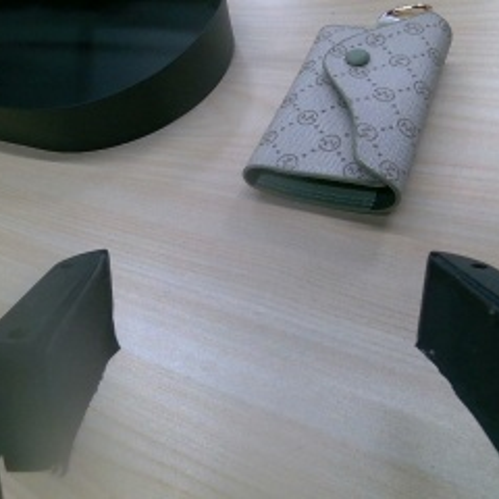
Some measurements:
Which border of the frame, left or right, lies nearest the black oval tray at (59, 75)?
left
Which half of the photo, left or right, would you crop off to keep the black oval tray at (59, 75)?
right
